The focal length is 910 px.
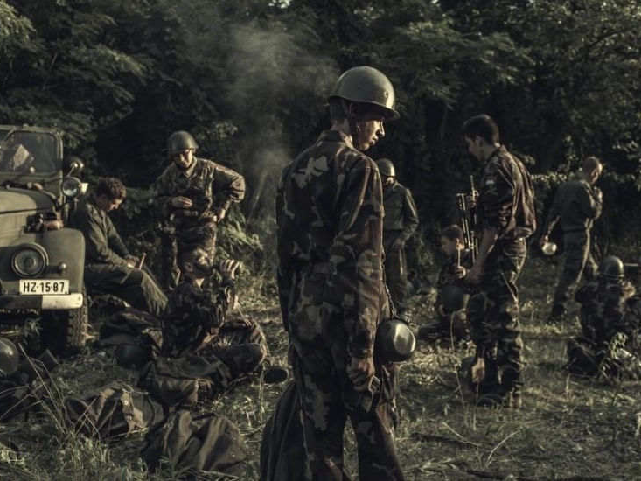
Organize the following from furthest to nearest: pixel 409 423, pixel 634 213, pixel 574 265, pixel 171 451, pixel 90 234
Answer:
pixel 634 213 > pixel 574 265 > pixel 90 234 > pixel 409 423 > pixel 171 451

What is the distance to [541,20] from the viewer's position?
12.7m

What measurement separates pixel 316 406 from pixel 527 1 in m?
10.7

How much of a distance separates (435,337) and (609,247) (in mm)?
7350

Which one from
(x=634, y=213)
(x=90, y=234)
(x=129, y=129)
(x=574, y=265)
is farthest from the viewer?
(x=634, y=213)

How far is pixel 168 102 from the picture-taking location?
11.7m

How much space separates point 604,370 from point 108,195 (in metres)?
4.50

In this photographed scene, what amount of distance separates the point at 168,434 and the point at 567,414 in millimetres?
2647

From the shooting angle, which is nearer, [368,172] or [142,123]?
[368,172]

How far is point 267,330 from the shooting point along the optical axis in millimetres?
8429

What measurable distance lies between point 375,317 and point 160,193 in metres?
5.45

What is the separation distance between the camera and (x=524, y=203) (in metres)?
5.72

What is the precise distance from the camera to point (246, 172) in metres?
12.2

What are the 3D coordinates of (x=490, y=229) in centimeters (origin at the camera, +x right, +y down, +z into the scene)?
(104, -7, 557)

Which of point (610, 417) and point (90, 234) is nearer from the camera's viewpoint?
point (610, 417)

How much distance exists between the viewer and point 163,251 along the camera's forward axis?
29.6ft

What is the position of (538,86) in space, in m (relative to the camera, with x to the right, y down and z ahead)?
(3.28, -2.32, 13.68)

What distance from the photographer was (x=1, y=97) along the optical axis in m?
10.5

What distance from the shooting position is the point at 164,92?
38.7ft

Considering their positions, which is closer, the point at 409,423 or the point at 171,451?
the point at 171,451

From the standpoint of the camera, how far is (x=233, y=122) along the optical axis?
12054 mm

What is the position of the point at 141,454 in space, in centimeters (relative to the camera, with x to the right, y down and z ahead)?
(-87, 104, 441)

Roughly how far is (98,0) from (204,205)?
4090 millimetres
